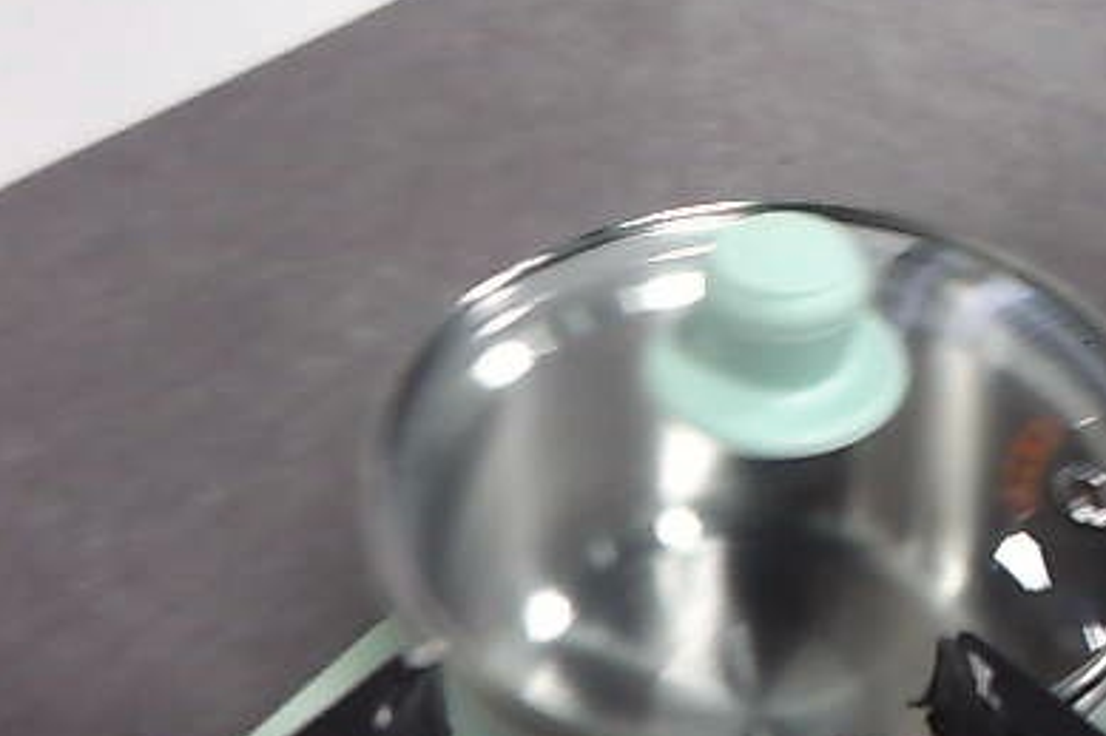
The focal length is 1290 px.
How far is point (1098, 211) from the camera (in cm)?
57.5
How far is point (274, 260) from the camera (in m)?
0.560
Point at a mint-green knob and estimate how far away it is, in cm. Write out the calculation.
Location: (780, 368)
Endpoints: (731, 448), (857, 242)
Apparent size = √((857 - 731)² + (448 - 242)²) = 241 px
Physical size ≈ 4.5 cm
Depth = focal length × physical size / apparent size = 1290 × 4.5 / 241 = 24.1 cm
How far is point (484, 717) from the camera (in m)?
0.225
